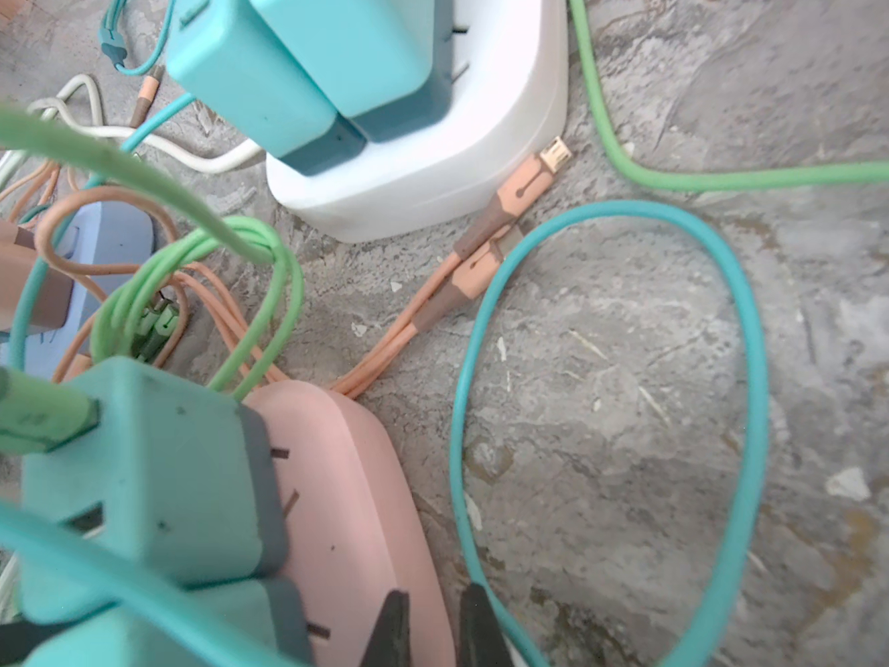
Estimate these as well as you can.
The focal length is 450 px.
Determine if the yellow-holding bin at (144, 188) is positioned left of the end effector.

No yellow-holding bin in view

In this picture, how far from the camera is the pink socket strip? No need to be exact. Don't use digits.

Four inches

